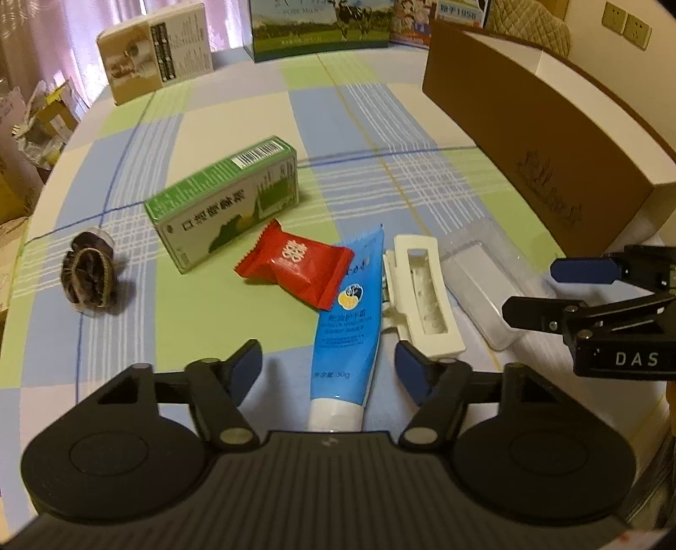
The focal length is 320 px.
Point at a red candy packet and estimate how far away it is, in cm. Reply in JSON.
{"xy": [296, 267], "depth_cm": 19.6}
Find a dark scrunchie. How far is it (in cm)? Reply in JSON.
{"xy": [87, 275], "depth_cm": 17.4}
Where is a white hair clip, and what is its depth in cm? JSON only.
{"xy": [423, 292], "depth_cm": 18.6}
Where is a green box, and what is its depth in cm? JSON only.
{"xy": [224, 203], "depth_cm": 20.5}
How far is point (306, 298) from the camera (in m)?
0.196
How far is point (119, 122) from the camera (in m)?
0.352
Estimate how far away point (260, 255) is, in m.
0.202
